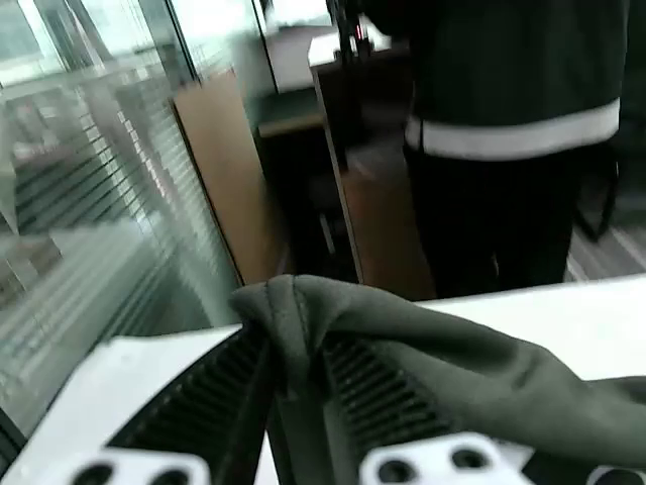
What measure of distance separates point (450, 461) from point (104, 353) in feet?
2.15

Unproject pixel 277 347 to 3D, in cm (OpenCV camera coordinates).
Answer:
(-0.9, 2.7, 11.4)

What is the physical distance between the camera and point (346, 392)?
0.310 feet

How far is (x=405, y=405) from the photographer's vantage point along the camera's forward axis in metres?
0.09

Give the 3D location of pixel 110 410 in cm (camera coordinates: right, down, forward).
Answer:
(-24.1, 20.8, 55.2)

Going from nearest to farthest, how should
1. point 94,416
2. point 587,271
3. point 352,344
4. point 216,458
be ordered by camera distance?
point 216,458, point 352,344, point 94,416, point 587,271

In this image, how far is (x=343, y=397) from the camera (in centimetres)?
9.3

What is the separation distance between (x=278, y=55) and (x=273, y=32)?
0.322 ft

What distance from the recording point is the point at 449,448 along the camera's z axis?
74 millimetres

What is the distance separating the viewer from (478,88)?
0.78 meters

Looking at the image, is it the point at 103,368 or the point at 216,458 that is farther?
the point at 103,368

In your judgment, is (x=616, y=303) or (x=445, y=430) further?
(x=616, y=303)

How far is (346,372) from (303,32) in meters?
2.26

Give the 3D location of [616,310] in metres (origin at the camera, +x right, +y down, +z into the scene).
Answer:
(0.374, 0.091, 0.566)

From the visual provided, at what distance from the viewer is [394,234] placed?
1.37 metres

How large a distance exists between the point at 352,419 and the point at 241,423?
0.069 ft

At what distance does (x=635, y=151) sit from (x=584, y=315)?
142.5cm

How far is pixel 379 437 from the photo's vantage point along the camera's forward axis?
82mm

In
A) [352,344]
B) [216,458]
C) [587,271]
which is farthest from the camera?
[587,271]

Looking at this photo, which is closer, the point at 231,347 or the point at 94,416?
the point at 231,347

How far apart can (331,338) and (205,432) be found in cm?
4.1

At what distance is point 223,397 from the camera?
0.09m

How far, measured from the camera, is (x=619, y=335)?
1.748ft
